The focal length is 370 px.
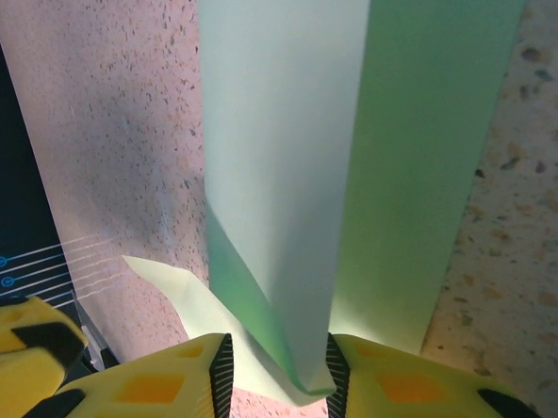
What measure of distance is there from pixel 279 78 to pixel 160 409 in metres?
0.082

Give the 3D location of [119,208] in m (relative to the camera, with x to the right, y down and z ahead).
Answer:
(-0.115, 0.000, 0.262)

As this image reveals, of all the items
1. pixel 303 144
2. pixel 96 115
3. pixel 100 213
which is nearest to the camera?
pixel 303 144

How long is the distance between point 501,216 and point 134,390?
7.4cm

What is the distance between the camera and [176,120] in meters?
0.156

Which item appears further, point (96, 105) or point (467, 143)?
point (96, 105)

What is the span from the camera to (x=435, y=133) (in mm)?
72

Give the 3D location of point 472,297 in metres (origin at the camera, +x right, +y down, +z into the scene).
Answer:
(0.039, 0.018, 0.075)

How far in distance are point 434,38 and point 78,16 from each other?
0.752 feet

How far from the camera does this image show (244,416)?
18.6 centimetres

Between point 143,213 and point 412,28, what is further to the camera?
point 143,213

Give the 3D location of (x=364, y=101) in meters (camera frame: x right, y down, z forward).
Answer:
(0.019, -0.024, 0.082)

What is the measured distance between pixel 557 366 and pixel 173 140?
14.9 centimetres

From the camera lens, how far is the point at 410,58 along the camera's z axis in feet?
0.236

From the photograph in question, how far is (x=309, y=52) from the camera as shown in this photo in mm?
90

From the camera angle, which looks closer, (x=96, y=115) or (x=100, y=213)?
(x=96, y=115)

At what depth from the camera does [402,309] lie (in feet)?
0.293

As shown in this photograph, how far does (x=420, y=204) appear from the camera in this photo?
0.257ft

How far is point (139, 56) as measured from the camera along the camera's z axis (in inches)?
6.59

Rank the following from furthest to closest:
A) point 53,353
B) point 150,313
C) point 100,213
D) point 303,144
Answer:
1. point 100,213
2. point 150,313
3. point 53,353
4. point 303,144

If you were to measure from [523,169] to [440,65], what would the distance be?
24 millimetres

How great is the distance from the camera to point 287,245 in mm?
118

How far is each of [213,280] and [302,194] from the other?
8.1 centimetres
